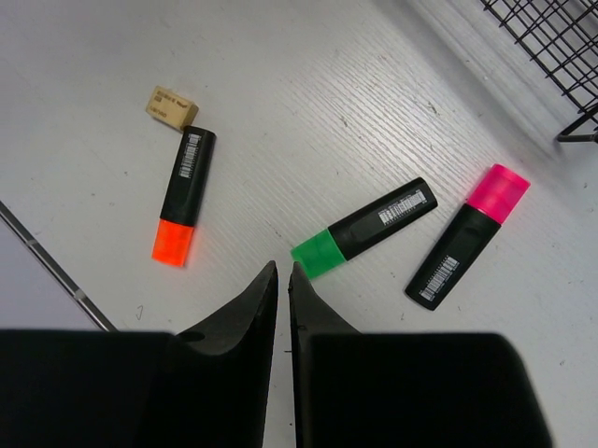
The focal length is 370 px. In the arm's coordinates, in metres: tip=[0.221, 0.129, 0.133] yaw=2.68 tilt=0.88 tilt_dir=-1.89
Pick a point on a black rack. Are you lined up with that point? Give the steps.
Black rack: pixel (555, 30)
Going straight down, the gripper lands at: (317, 250)
Error right in the image ≈ 0.153 m
Error up in the image ≈ 0.145 m
Image right, in the arm's axes = (cos(yaw), sin(yaw)) = (cos(2.68), sin(2.68)) = (-0.895, 0.445)
Image up, in the arm's axes = (-sin(yaw), cos(yaw)) = (-0.445, -0.895)
Move = error right × image right + error up × image up = 0.153 × (-0.895, 0.445) + 0.145 × (-0.445, -0.895) = (-0.201, -0.062) m
Target = tip + move = (0.221, 0.129) + (-0.201, -0.062) = (0.020, 0.067) m
Distance to move = √((-0.201)² + (-0.062)²) = 0.210 m
Lined up (within 0.02 m)? 0.210 ≥ 0.02, so no
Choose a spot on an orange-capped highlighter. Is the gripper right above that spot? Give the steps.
Orange-capped highlighter: pixel (181, 205)
Going straight down, the gripper lands at: (317, 250)
Error right in the image ≈ -0.101 m
Error up in the image ≈ 0.032 m
Image right, in the arm's axes = (cos(yaw), sin(yaw)) = (cos(2.68), sin(2.68)) = (-0.895, 0.445)
Image up, in the arm's axes = (-sin(yaw), cos(yaw)) = (-0.445, -0.895)
Move = error right × image right + error up × image up = -0.101 × (-0.895, 0.445) + 0.032 × (-0.445, -0.895) = (0.076, -0.074) m
Target = tip + move = (0.221, 0.129) + (0.076, -0.074) = (0.297, 0.055) m
Distance to move = √(0.076² + (-0.074)²) = 0.106 m
Lined up (within 0.02 m)? 0.106 ≥ 0.02, so no
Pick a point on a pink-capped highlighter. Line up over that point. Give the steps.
Pink-capped highlighter: pixel (499, 191)
Going straight down, the gripper lands at: (317, 250)
Error right in the image ≈ 0.118 m
Error up in the image ≈ 0.041 m
Image right, in the arm's axes = (cos(yaw), sin(yaw)) = (cos(2.68), sin(2.68)) = (-0.895, 0.445)
Image up, in the arm's axes = (-sin(yaw), cos(yaw)) = (-0.445, -0.895)
Move = error right × image right + error up × image up = 0.118 × (-0.895, 0.445) + 0.041 × (-0.445, -0.895) = (-0.124, 0.016) m
Target = tip + move = (0.221, 0.129) + (-0.124, 0.016) = (0.097, 0.145) m
Distance to move = √((-0.124)² + 0.016²) = 0.125 m
Lined up before the move (within 0.02 m)? 0.125 ≥ 0.02, so no
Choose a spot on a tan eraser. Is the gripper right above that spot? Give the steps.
Tan eraser: pixel (169, 107)
Going straight down, the gripper lands at: (317, 250)
Error right in the image ≈ -0.111 m
Error up in the image ≈ 0.104 m
Image right, in the arm's axes = (cos(yaw), sin(yaw)) = (cos(2.68), sin(2.68)) = (-0.895, 0.445)
Image up, in the arm's axes = (-sin(yaw), cos(yaw)) = (-0.445, -0.895)
Move = error right × image right + error up × image up = -0.111 × (-0.895, 0.445) + 0.104 × (-0.445, -0.895) = (0.053, -0.142) m
Target = tip + move = (0.221, 0.129) + (0.053, -0.142) = (0.274, -0.013) m
Distance to move = √(0.053² + (-0.142)²) = 0.152 m
Lined up (within 0.02 m)? 0.152 ≥ 0.02, so no
